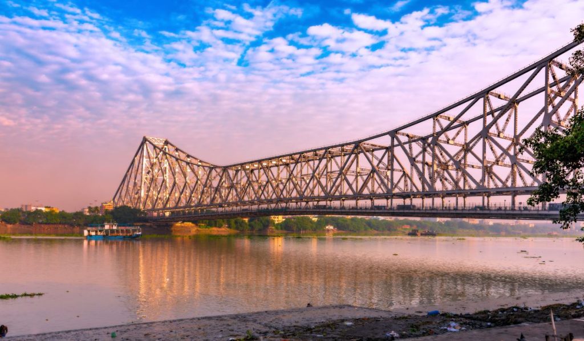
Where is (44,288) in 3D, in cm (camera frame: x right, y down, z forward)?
(-1885, 894, 3475)

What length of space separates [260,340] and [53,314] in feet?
52.5

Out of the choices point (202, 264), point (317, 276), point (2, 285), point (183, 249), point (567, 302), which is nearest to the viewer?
point (567, 302)

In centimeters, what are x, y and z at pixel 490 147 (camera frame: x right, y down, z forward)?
(2494, -286, 5734)

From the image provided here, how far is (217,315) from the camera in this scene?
82.3ft

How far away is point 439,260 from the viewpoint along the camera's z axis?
67.5m

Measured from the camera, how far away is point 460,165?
60719mm

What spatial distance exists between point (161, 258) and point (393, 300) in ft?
127

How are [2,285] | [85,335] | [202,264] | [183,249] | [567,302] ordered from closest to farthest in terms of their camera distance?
[85,335] < [567,302] < [2,285] < [202,264] < [183,249]

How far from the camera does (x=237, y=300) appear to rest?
30.3m

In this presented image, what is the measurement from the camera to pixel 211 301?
29.8 meters

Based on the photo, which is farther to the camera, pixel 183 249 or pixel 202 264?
pixel 183 249

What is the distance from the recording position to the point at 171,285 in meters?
36.6

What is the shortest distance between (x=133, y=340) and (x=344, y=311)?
11.6m

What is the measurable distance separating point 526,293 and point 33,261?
2021 inches

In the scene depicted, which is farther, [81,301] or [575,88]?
[575,88]

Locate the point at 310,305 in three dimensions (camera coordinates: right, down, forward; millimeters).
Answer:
(1103, 8009, 27188)

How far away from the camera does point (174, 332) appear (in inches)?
752

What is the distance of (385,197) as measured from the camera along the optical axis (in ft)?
239

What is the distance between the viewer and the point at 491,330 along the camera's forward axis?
15008 mm

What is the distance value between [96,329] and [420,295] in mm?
22428

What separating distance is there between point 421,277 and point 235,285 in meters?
19.3
